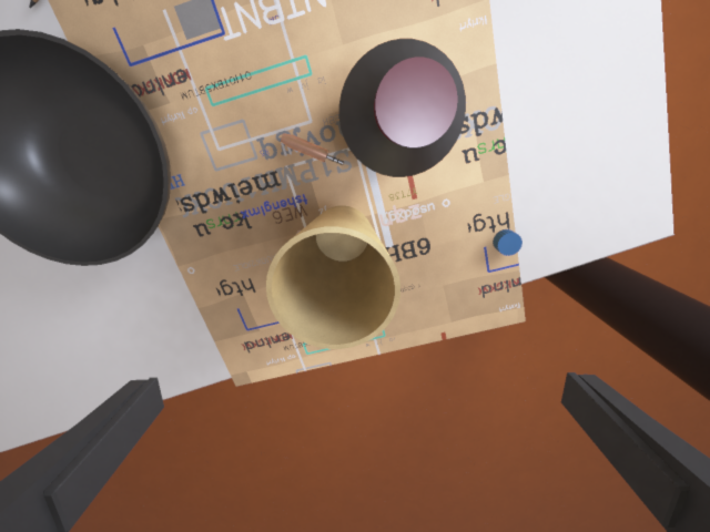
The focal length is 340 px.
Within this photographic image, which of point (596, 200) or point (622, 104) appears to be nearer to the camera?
point (622, 104)

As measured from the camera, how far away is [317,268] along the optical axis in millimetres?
261

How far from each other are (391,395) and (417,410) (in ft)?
0.382

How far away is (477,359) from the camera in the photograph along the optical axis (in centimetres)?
111.1

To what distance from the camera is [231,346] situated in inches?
12.84

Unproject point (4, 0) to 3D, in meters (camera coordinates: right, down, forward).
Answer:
(-0.237, -0.180, 0.231)

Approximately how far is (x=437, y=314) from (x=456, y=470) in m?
1.256

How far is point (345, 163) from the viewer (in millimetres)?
266

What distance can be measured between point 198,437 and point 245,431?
0.179 metres

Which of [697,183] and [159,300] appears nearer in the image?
[159,300]

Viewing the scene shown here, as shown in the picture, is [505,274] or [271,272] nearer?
[271,272]

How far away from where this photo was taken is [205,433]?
1.233m

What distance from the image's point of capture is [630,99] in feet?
0.817

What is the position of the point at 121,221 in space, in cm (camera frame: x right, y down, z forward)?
(-18.7, -3.6, 27.2)

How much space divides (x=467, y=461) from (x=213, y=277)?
1325mm

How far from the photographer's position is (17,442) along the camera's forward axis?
372 millimetres

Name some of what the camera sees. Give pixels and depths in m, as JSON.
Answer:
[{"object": "bottle", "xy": [402, 108], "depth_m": 0.125}, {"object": "bowl", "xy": [75, 154], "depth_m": 0.262}, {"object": "cup", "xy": [334, 282], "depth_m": 0.256}, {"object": "cap", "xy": [507, 242], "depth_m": 0.276}, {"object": "plug", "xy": [308, 149], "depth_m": 0.253}]

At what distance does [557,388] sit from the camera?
45.25 inches
